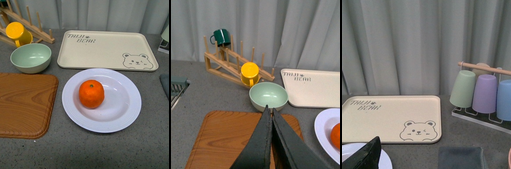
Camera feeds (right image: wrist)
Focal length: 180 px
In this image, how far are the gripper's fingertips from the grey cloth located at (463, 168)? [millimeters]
365 mm
